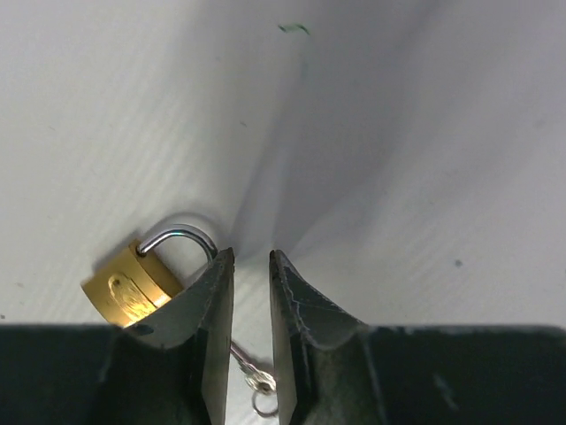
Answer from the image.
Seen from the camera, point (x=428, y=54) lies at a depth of 5.0 inches.
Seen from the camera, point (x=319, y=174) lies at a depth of 5.6 inches.
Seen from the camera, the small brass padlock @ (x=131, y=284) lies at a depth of 6.0 inches.
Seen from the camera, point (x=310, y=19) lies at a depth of 4.9 inches.
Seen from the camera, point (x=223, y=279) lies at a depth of 4.3 inches.
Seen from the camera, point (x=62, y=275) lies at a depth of 6.4 inches.
